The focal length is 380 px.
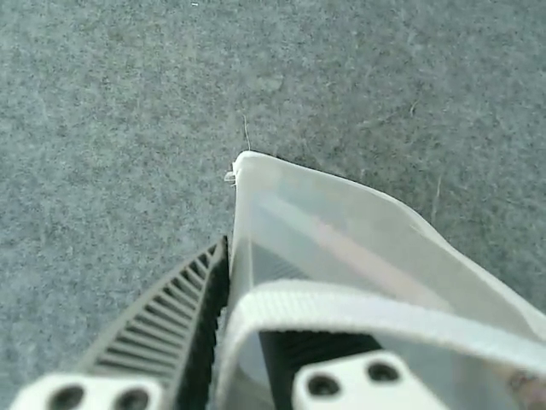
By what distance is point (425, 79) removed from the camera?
0.836 ft

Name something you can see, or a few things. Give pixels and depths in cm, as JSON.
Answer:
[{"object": "pouch", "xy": [366, 256], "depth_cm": 23.5}]

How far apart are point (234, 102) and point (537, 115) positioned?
20.2 centimetres

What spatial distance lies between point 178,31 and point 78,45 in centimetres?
6.4

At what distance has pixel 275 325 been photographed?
0.287ft

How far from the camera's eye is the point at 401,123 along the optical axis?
25.2cm

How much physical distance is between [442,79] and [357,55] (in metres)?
0.059

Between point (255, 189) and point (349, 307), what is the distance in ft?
0.513

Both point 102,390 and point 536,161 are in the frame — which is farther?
point 536,161

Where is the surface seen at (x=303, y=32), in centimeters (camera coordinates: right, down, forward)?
(2.1, -11.5, 25.3)

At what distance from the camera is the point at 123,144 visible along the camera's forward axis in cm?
24.2

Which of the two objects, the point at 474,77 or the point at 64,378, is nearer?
the point at 64,378

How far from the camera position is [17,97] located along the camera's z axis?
240 mm

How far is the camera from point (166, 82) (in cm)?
24.6

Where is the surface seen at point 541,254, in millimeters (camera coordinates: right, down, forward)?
(177, 31, 253)

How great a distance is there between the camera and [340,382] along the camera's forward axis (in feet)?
0.234

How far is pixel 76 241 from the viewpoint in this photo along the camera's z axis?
0.237m

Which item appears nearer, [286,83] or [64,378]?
[64,378]
